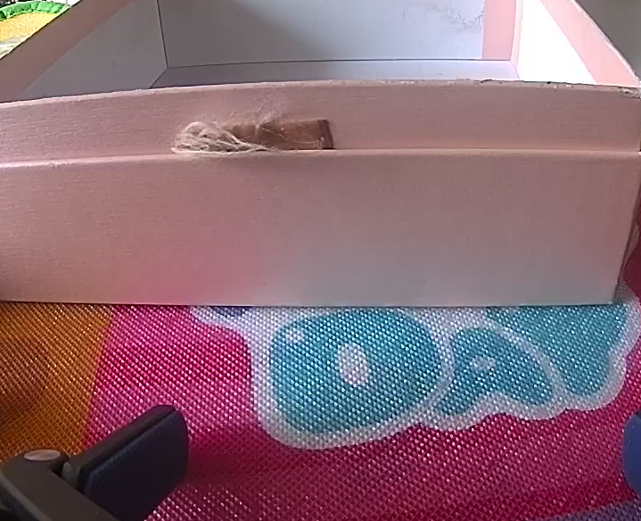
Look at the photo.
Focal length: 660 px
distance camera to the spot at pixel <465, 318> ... 185 mm.
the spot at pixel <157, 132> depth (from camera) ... 164 mm.
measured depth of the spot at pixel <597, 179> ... 156 mm.
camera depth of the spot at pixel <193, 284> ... 192 mm.
